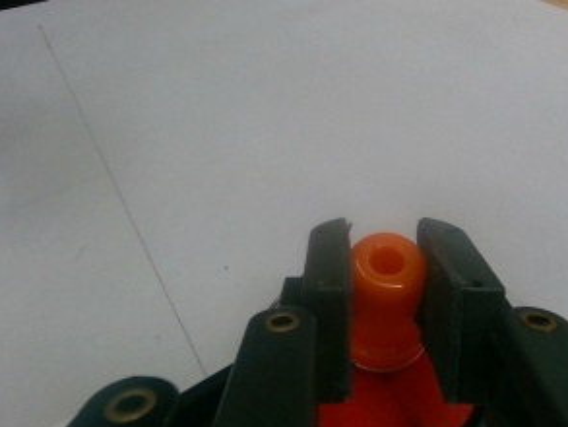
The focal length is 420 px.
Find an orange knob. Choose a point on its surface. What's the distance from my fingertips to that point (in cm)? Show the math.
Where the fingertips would meet: pixel (379, 257), depth ~ 11.2 cm
Orange knob: pixel (388, 261), depth ~ 9.6 cm
Forward = object depth - fingertip depth = 9.6 - 11.2 = -1.6 cm
Right of the fingertips ~ 0.1 cm
Down from the fingertips ~ 0.0 cm
Total distance = sqrt(forward**2 + right**2 + down**2) = sqrt((-1.6)**2 + 0.1**2 + 0.0**2) = 1.6 cm
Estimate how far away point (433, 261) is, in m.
0.09
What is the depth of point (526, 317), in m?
0.07
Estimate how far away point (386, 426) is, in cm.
10.1
